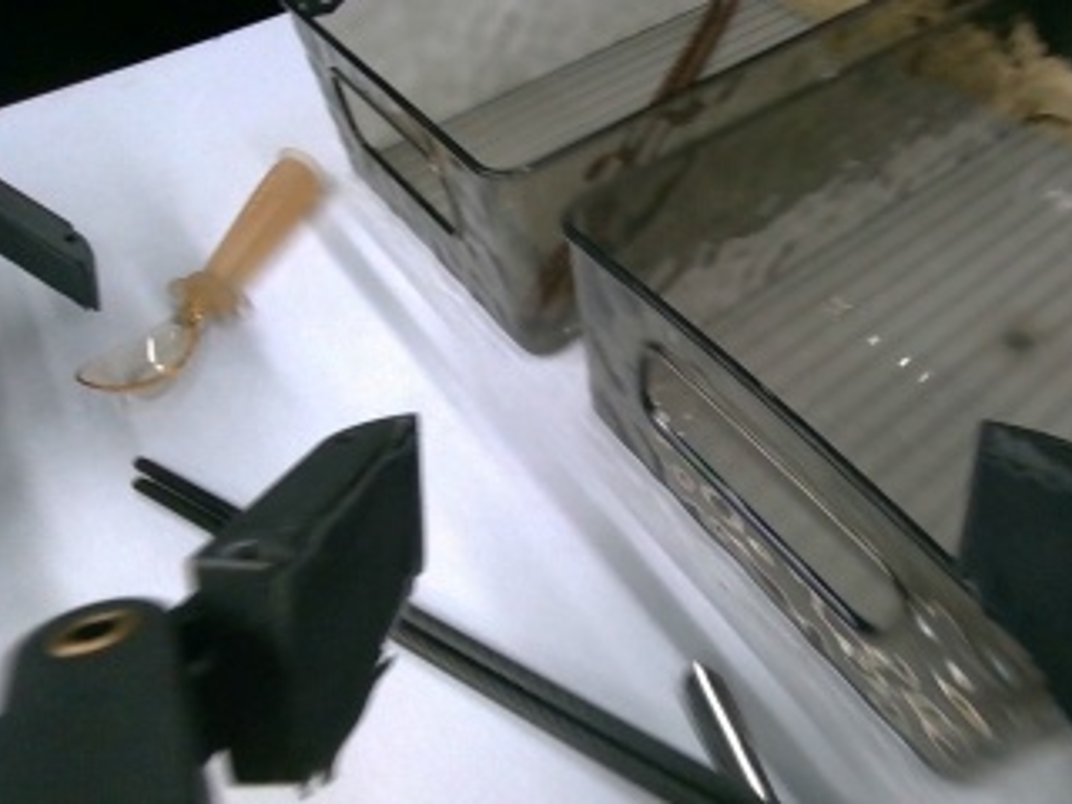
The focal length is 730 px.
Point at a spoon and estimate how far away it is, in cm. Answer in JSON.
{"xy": [142, 360], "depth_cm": 26.0}
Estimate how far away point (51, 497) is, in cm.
23.1
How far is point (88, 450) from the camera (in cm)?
24.1
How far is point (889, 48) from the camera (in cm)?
23.5
